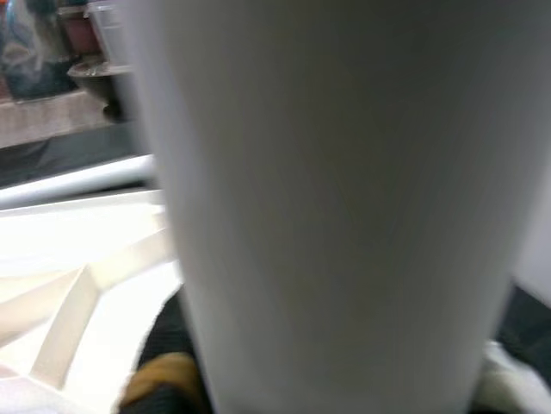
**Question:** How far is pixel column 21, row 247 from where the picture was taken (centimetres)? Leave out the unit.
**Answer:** 34.7

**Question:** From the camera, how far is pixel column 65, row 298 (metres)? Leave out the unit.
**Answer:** 0.273

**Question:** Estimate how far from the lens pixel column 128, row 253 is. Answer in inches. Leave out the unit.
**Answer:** 12.6

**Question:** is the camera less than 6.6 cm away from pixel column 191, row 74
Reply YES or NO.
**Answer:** YES

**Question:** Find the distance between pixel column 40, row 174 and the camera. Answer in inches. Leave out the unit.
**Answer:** 19.9

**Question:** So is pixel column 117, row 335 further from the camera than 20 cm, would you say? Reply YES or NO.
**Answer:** YES

